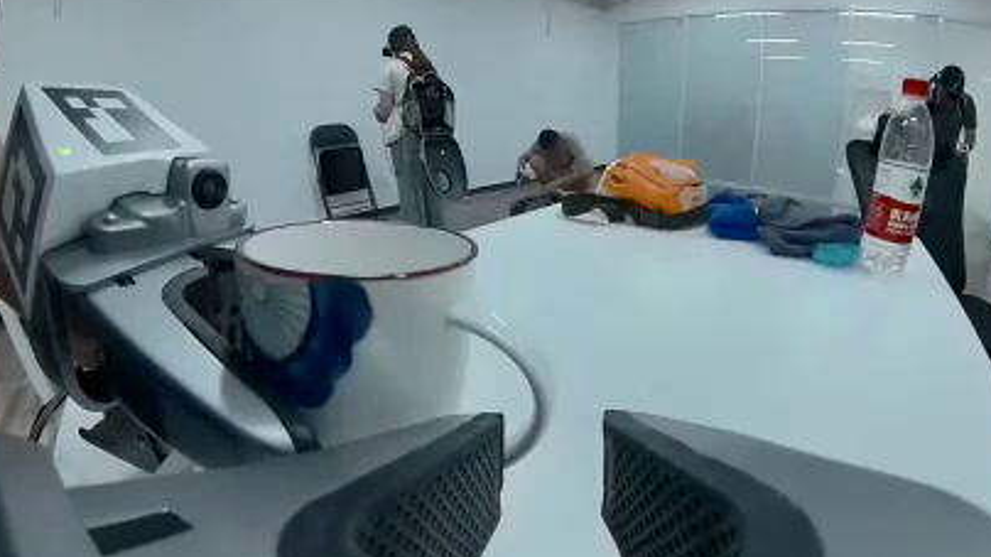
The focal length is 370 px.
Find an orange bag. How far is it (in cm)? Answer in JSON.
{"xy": [656, 182], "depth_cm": 54.8}
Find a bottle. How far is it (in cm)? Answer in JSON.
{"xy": [879, 249], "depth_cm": 36.4}
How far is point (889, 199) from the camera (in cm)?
34.8
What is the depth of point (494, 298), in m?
0.354
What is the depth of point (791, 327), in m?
0.288
